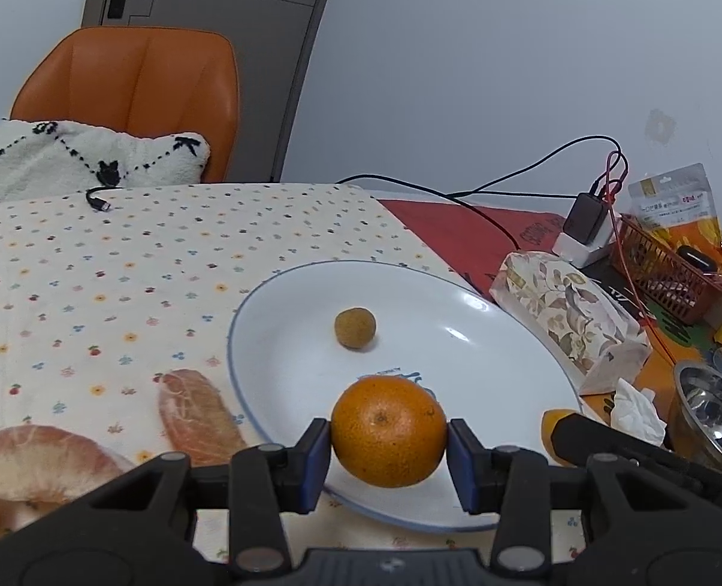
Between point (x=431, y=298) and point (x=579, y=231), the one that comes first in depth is point (x=431, y=298).
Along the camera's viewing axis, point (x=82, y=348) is 22.4 centimeters out.
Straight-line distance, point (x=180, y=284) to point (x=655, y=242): 61.0 centimeters.
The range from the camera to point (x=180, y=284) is 30.1 centimeters.
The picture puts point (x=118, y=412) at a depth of 19.8 centimeters.
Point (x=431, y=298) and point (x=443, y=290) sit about 1.1 centimeters from each other.
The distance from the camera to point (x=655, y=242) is 54.5 centimeters.
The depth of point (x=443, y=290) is 31.6 centimeters.
